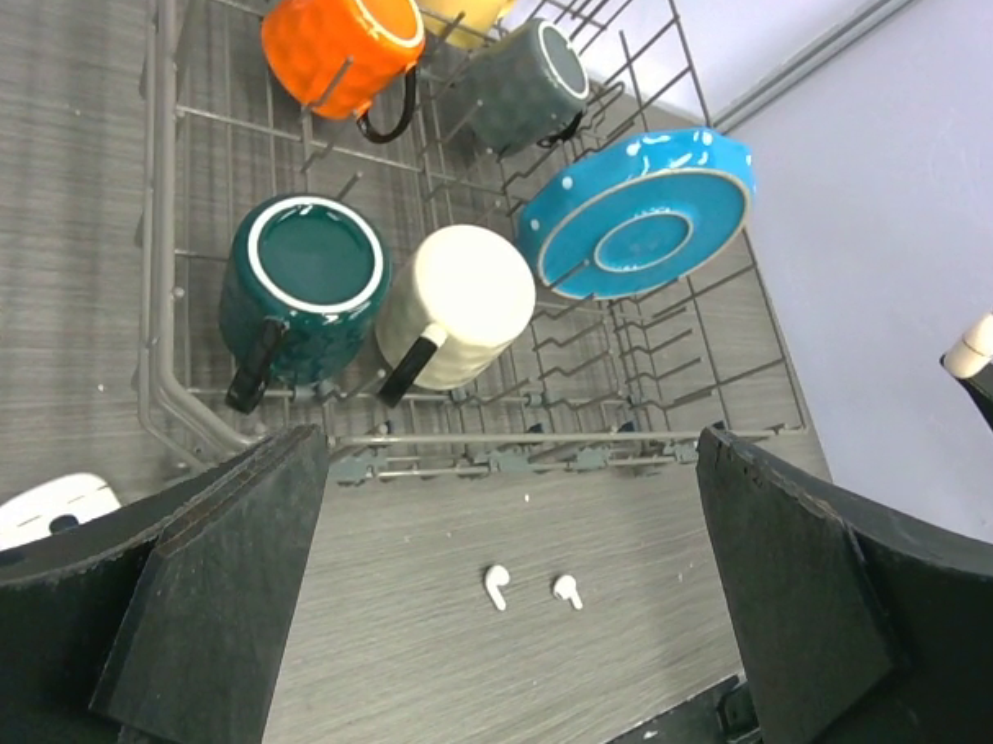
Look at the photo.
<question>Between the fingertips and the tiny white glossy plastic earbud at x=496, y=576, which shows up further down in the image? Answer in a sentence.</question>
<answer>In the image, the tiny white glossy plastic earbud at x=496, y=576 appears further down.</answer>
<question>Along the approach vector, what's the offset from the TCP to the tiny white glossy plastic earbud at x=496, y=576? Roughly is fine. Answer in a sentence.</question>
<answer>That'd be 9 centimeters.</answer>
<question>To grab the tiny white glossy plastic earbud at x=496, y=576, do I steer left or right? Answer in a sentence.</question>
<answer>The answer is left.</answer>
